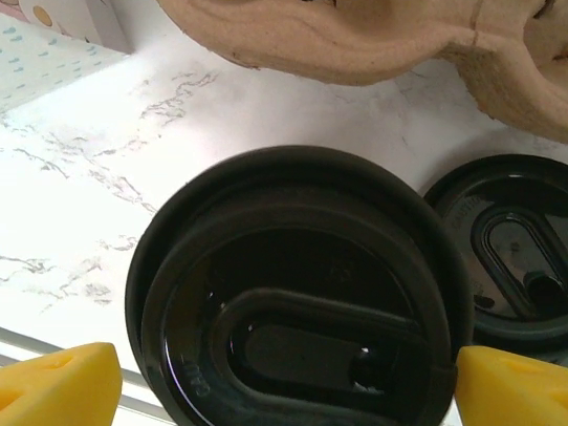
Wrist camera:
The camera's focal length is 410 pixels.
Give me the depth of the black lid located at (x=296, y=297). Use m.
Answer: 0.092 m.
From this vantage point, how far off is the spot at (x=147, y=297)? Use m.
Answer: 0.098 m.
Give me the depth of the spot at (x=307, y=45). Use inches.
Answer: 4.5 in.
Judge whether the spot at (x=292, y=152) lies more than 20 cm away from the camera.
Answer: No.
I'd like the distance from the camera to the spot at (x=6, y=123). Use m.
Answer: 0.212 m.
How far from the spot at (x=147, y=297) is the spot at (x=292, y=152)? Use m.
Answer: 0.049 m.
